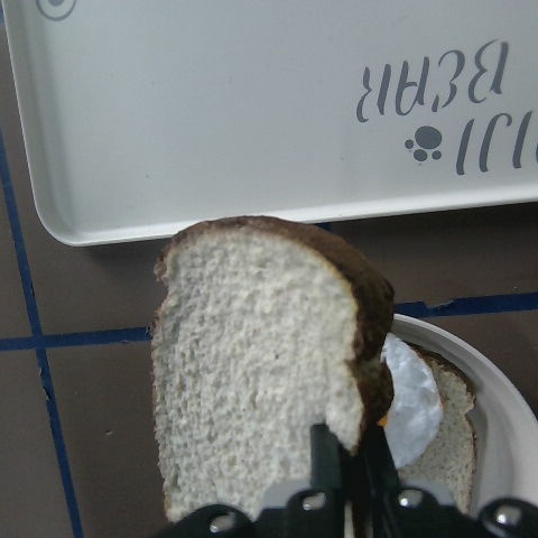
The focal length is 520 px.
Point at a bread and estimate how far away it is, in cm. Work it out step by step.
Location: (275, 316)
Edge pixels: (268, 217), (277, 481)
Size in the image = √((277 - 268)² + (481 - 217)²) = 264 px
True size ≈ 8.6 cm
Distance = focal length · true size / size in the image = 520 · 8.6 / 264 = 16.9 cm
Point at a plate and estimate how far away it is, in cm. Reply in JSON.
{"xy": [513, 465], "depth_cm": 28.8}
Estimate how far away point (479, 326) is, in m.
0.29
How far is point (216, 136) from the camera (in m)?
0.33
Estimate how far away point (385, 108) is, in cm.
29.4
